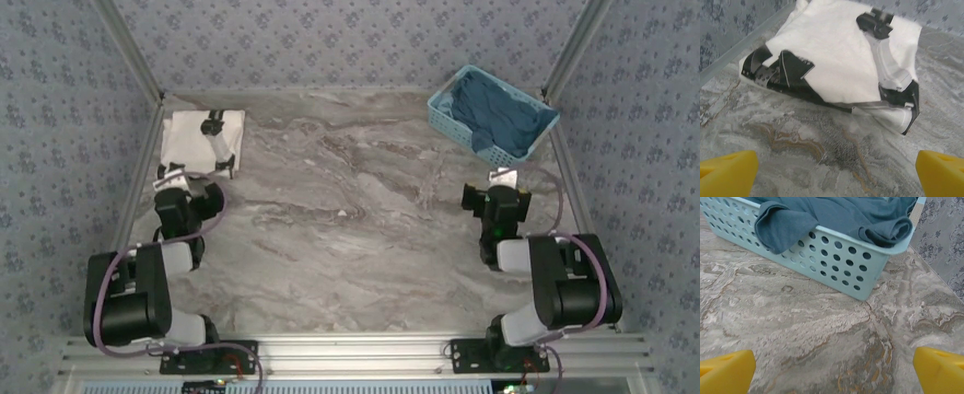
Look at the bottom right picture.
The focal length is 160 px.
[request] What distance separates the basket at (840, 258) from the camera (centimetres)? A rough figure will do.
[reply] Around 17cm
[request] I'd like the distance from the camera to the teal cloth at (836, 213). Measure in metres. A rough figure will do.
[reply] Around 0.21m
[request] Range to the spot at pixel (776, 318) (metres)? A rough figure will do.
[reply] Around 0.18m
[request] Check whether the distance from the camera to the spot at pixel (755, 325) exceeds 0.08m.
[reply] Yes
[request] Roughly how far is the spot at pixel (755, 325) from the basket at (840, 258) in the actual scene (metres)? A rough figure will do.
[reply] Around 0.11m
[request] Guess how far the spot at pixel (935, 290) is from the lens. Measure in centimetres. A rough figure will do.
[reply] Around 23cm
